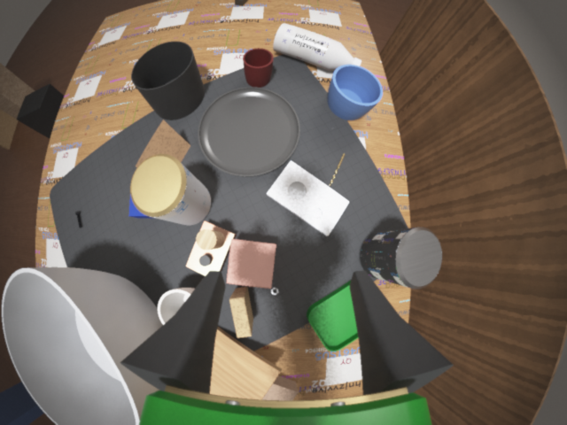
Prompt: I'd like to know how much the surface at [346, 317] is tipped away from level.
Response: 0°

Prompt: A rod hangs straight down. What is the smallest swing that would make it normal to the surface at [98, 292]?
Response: 86°

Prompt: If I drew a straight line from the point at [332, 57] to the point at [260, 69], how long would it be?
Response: 128 millimetres

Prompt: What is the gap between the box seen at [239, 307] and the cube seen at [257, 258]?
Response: 12 millimetres

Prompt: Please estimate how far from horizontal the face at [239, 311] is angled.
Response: 0°

